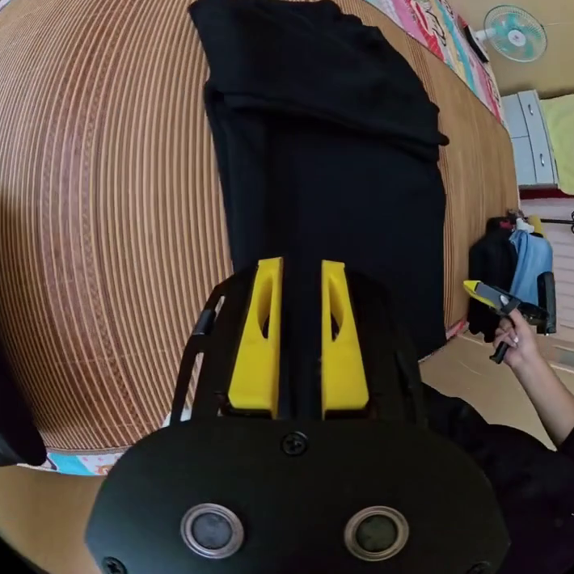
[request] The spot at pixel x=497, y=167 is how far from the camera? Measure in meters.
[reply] 0.568 meters.
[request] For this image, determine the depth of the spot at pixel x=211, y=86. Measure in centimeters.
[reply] Close to 17.2 centimeters.
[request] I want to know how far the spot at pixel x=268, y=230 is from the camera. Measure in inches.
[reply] Close to 9.4 inches.
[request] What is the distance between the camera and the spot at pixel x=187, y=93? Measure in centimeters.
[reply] Close to 17.6 centimeters.
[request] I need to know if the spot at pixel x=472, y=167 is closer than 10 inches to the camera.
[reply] no
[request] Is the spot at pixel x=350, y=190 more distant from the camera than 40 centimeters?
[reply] no
